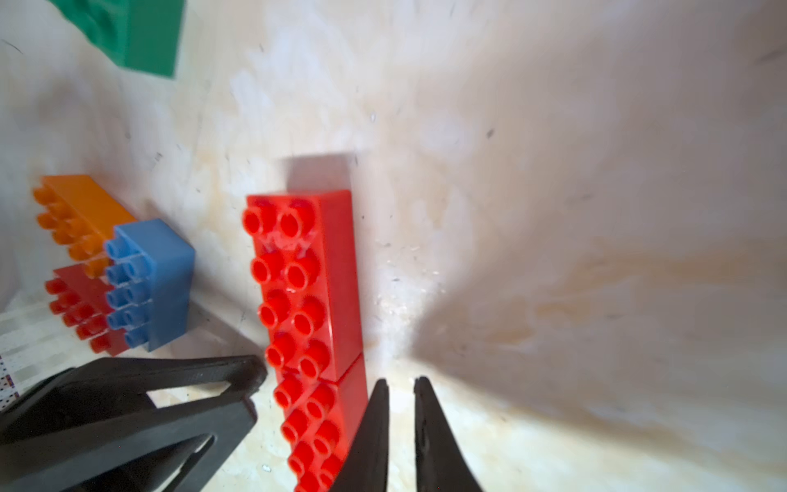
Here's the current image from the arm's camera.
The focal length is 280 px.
Of the gripper's right or left sides in the wrist camera view, which one has the green lego brick at x=132, y=29?
left
Taking image rows numbered from the top, is the row of the green lego brick at x=132, y=29 minus the row of the blue brick at x=151, y=272 negative or positive?
negative
